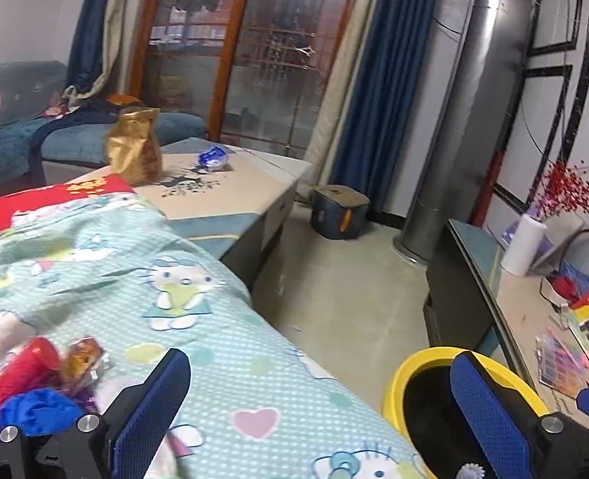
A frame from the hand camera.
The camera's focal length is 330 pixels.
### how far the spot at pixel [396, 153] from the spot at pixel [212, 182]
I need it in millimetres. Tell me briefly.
About 1282mm, straight-line.

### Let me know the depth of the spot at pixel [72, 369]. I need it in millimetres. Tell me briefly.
Approximately 187mm.

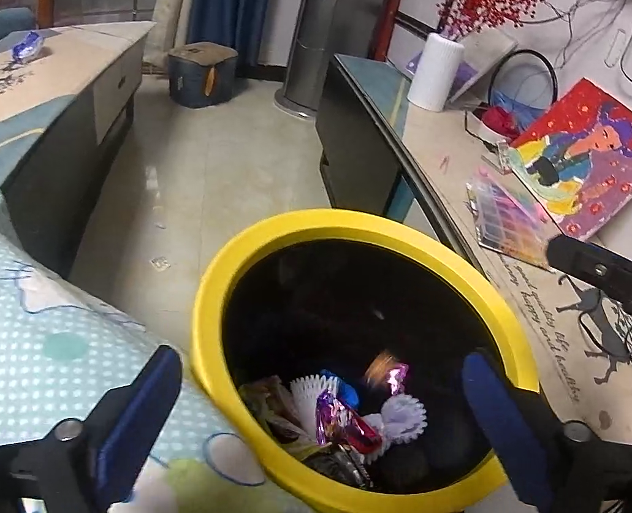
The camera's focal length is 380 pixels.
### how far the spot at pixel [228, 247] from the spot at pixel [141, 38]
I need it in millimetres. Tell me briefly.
About 1233mm, straight-line.

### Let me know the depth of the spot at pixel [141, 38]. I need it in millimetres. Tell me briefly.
Approximately 1069mm.

